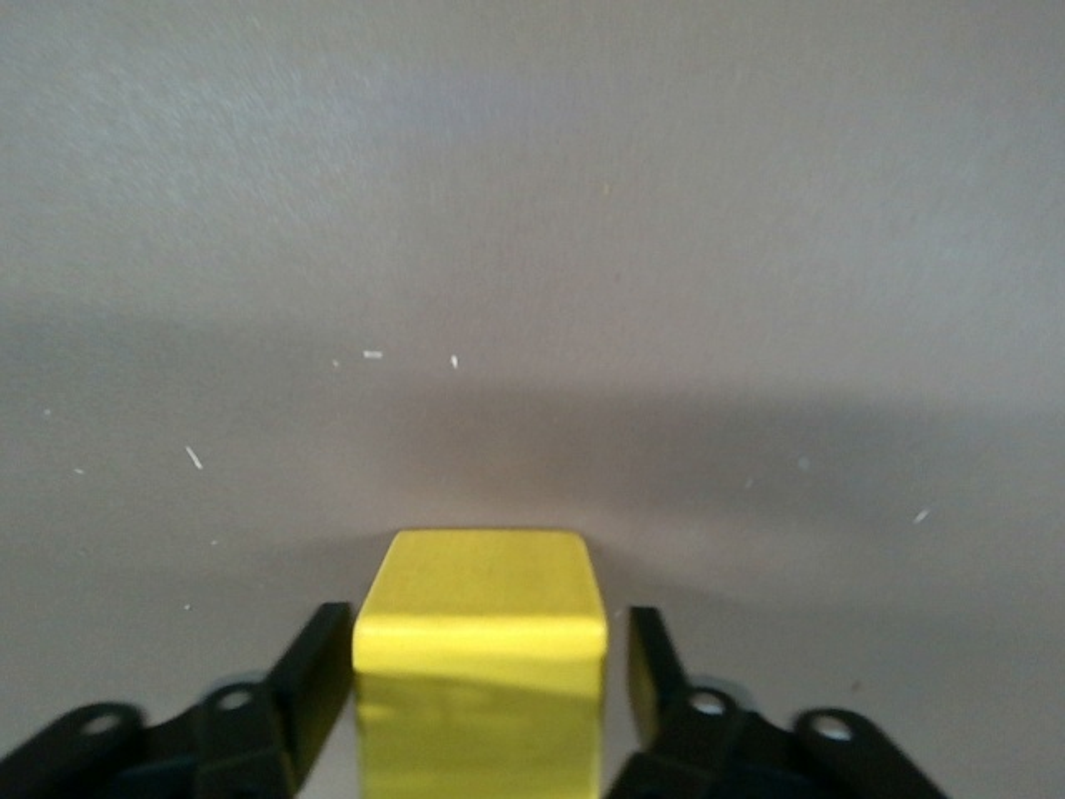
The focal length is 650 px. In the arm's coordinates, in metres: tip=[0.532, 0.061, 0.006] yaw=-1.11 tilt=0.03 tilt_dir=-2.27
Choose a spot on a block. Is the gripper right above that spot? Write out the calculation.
Block: at (480, 658)
Spot straight below the gripper: (494, 636)
Offset right in the picture ~ -0.001 m
Offset up in the picture ~ 0.016 m (as if seen from straight overhead; perspective puts the point's pixel below the landing spot)
Picture right, in the arm's axes = (cos(yaw), sin(yaw)) = (cos(-1.11), sin(-1.11)) = (0.445, -0.896)
Picture up, in the arm's axes = (-sin(yaw), cos(yaw)) = (0.896, 0.445)
Move = offset right * picture right + offset up * picture up = -0.001 * (0.445, -0.896) + 0.016 * (0.896, 0.445) = (0.014, 0.008) m
Goal = tip + move = (0.532, 0.061) + (0.014, 0.008) = (0.546, 0.069) m
Length of the move = sqrt(0.014**2 + 0.008**2) = 0.016 m
Lined up (within 0.02 m)? 0.016 < 0.02, so yes
